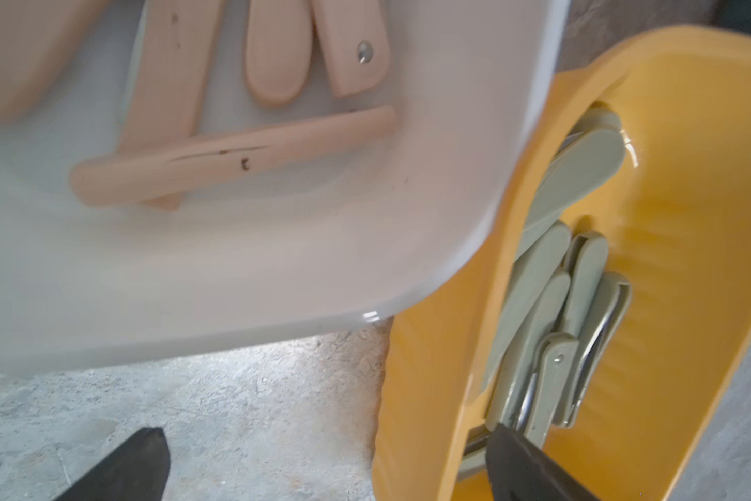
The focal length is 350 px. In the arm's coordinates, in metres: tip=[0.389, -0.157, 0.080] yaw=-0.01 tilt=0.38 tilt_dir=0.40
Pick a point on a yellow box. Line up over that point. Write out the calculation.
Yellow box: pixel (723, 102)
Spot straight below the gripper: (280, 321)
Gap right in the picture ≈ 0.178 m
Gap up in the picture ≈ 0.084 m
Picture right, in the arm's axes = (cos(yaw), sin(yaw)) = (cos(-0.01), sin(-0.01)) = (1.000, -0.010)
Picture up, in the arm's axes = (-sin(yaw), cos(yaw)) = (0.010, 1.000)
Move = gap right × picture right + gap up × picture up = 0.178 × (1.000, -0.010) + 0.084 × (0.010, 1.000) = (0.179, 0.082) m
Target = tip + move = (0.389, -0.157) + (0.179, 0.082) = (0.568, -0.075) m
Distance to move = √(0.179² + 0.082²) = 0.197 m
Already lined up (within 0.02 m)? 0.197 ≥ 0.02, so no
